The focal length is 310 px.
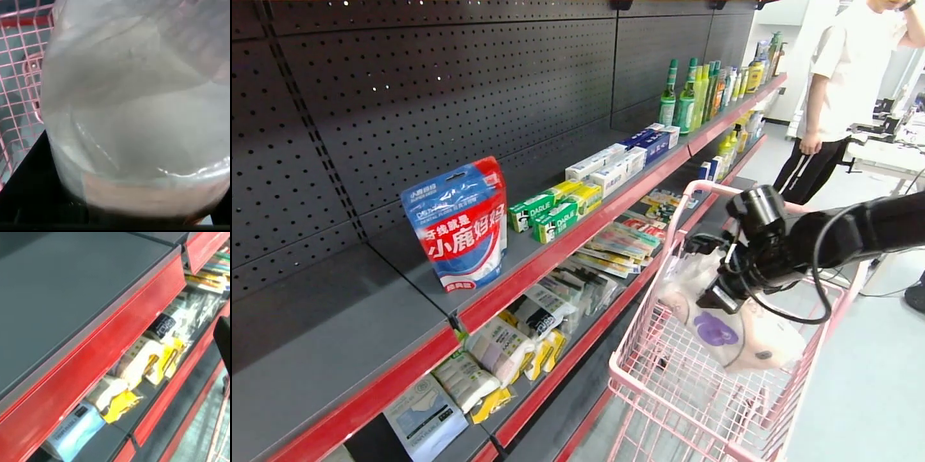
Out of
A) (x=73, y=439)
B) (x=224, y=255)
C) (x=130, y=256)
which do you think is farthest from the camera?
(x=224, y=255)

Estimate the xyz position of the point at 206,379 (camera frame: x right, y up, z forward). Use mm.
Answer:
(370, -135, 1336)

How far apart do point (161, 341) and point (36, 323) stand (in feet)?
1.810

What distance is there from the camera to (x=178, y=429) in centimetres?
115.2

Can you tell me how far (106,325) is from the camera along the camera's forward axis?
0.272m

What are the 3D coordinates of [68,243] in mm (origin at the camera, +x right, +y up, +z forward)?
(-57, 126, 368)

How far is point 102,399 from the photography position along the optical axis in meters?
0.680

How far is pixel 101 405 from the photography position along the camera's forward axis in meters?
0.673

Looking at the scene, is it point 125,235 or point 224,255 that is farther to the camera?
point 224,255

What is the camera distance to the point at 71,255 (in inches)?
13.71

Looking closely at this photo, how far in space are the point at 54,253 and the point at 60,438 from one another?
38.1 cm

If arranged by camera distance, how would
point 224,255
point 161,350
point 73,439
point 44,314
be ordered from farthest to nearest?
point 224,255
point 161,350
point 73,439
point 44,314

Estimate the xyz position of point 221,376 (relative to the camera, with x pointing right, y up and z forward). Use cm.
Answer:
(47.8, -13.2, 148.5)

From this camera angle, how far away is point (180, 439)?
114.4cm

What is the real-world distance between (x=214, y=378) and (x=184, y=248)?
1116 millimetres

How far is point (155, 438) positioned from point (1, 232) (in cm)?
90.1

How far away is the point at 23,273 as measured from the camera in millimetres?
317

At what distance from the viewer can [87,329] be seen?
0.846 feet

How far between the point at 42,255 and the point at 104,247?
74mm

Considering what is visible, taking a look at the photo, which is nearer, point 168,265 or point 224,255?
point 168,265

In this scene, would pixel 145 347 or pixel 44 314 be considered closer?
pixel 44 314

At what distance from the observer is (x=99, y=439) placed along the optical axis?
0.655 metres

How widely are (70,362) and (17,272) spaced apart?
0.138 m
